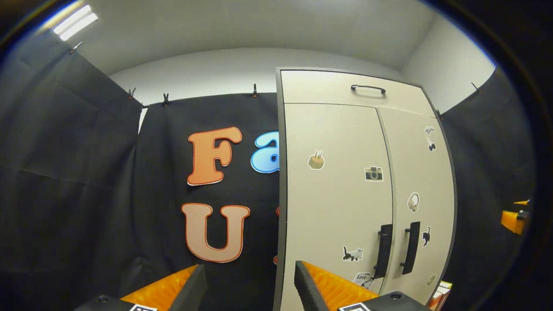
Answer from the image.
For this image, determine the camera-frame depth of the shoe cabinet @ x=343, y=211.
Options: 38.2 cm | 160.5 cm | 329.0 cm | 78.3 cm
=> 38.2 cm
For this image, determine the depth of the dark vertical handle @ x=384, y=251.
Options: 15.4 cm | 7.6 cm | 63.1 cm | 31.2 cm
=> 31.2 cm
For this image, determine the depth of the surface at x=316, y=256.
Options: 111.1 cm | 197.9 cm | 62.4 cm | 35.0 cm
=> 35.0 cm
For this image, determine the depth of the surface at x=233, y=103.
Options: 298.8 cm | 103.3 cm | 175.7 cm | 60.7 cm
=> 103.3 cm
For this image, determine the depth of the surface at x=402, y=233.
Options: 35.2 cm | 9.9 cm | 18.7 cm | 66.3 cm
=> 35.2 cm
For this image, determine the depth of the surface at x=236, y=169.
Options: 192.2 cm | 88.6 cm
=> 88.6 cm
